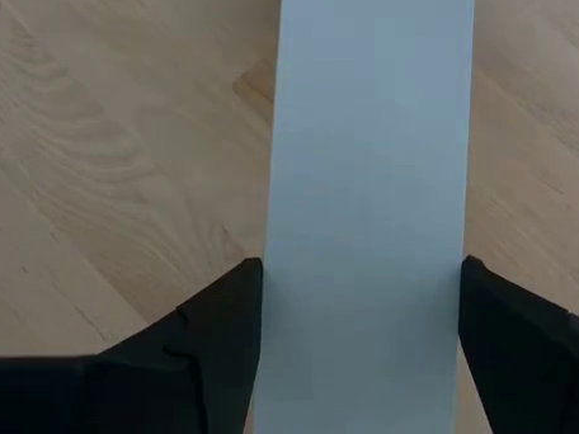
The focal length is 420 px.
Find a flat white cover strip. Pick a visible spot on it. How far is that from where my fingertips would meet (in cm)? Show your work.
Where the fingertips would meet: at (356, 277), depth ≈ 10.9 cm
Flat white cover strip: at (371, 168), depth ≈ 10.2 cm
Ahead = object depth − fingertip depth = 10.2 − 10.9 = -0.7 cm
Right of the fingertips ≈ 0.3 cm
Down from the fingertips ≈ -2.8 cm
Straight-line distance = √(ahead² + right² + down²) = √((-0.7)² + 0.3² + (-2.8)²) = 2.9 cm
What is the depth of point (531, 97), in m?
0.196
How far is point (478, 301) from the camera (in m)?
0.089
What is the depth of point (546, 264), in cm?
17.8
